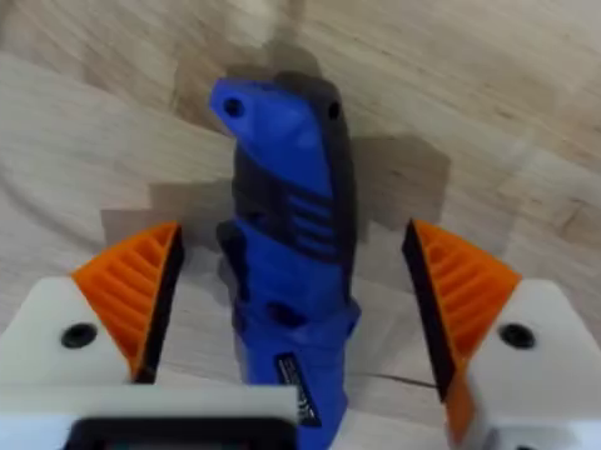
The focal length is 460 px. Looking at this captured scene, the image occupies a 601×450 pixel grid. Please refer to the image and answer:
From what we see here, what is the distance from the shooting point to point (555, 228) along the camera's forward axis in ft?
0.741

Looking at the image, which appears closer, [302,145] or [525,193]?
[302,145]

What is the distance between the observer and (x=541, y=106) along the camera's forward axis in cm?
19.3

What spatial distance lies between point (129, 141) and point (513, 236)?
0.598 ft

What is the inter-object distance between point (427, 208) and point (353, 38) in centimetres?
8.4

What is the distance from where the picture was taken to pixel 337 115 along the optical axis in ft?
0.517

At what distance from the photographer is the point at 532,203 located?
21.7 centimetres

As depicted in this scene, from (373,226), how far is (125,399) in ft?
0.435

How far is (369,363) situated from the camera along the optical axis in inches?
10.28

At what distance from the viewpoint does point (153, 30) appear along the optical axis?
0.162 meters

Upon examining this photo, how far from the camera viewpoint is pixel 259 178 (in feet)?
0.523

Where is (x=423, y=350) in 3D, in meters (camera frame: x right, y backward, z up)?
(0.069, -0.260, -0.071)

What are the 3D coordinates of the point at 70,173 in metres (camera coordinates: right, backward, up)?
(-0.094, -0.184, 0.021)

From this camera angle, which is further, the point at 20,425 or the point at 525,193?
the point at 525,193

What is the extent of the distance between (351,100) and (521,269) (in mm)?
130

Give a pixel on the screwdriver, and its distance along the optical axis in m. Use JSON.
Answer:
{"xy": [288, 288], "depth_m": 0.178}

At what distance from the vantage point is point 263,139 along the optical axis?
0.151 m

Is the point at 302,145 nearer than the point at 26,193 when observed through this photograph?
Yes
